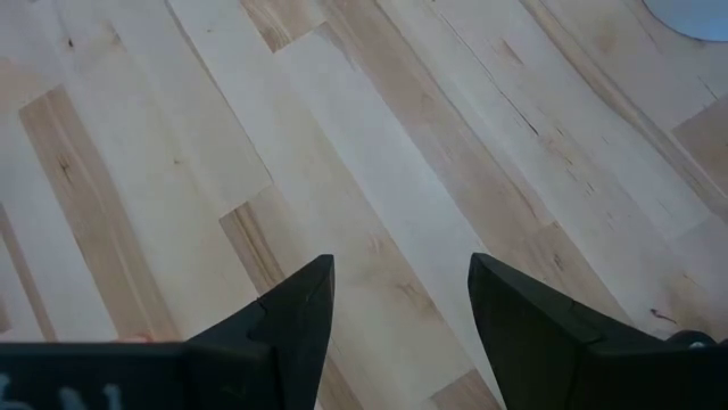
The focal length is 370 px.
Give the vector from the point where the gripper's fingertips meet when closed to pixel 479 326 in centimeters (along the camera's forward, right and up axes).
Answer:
(-1.2, 1.9, -1.3)

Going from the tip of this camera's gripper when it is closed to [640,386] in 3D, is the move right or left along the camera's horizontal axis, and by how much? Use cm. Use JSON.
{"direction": "right", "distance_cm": 2.4}

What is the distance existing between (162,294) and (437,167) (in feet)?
0.625

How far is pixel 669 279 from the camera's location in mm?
206

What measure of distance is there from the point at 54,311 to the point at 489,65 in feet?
1.062

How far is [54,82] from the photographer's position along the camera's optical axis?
0.872ft

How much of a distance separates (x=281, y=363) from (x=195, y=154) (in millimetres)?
219

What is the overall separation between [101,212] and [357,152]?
17.7 centimetres

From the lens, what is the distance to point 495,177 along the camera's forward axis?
0.225 meters

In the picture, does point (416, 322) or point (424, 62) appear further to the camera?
point (424, 62)

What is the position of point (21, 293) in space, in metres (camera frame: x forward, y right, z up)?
(0.241, -0.229, -0.057)

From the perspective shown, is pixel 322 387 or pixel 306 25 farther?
pixel 306 25

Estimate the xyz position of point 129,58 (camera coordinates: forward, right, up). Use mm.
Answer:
(264, -172, 106)

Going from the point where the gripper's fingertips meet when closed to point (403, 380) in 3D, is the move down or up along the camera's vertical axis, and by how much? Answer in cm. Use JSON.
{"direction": "down", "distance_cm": 8.1}

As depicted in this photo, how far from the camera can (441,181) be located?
0.747 feet

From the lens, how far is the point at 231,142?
0.805 feet

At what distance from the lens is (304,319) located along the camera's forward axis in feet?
0.241

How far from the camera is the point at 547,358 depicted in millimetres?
66

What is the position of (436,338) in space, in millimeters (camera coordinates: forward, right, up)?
(213, 39, -76)

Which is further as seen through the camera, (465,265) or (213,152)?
(213,152)

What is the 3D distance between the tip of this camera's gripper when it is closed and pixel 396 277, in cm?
11.4

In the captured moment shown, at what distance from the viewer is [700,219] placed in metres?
0.210

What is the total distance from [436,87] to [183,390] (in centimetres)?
23.2

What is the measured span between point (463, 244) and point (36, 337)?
27.7 centimetres

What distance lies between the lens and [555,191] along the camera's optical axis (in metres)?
0.220
